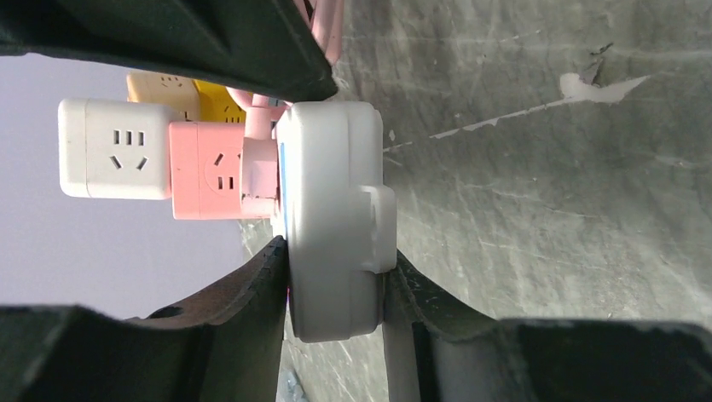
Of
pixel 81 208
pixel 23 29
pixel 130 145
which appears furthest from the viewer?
pixel 81 208

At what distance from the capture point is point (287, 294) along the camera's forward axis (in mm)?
130

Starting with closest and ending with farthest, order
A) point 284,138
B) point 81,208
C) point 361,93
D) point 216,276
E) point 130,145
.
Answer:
point 284,138, point 130,145, point 361,93, point 81,208, point 216,276

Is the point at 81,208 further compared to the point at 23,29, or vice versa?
the point at 81,208

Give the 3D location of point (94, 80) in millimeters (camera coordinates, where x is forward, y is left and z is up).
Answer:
(537, 387, 178)

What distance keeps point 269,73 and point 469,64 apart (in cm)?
12.9

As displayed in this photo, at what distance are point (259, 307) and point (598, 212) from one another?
14.5 cm

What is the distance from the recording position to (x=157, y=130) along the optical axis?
0.195 meters

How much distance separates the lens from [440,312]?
0.256 ft

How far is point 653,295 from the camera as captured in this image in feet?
0.472

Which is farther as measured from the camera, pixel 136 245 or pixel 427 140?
pixel 136 245

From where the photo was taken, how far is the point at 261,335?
96 millimetres

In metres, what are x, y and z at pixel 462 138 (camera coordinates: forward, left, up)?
(0.212, -0.061, 0.036)

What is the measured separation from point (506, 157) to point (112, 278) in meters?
0.576

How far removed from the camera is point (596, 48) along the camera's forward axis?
149 millimetres

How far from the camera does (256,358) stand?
92 mm

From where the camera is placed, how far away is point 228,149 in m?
0.199

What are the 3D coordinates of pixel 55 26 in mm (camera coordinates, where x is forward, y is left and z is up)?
(95, 78, 46)

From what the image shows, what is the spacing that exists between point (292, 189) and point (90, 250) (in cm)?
55.2

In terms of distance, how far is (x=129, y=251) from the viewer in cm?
55.1

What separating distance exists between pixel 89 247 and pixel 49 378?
1.995 feet

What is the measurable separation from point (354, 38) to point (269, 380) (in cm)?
25.5

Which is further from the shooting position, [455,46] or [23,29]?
[455,46]
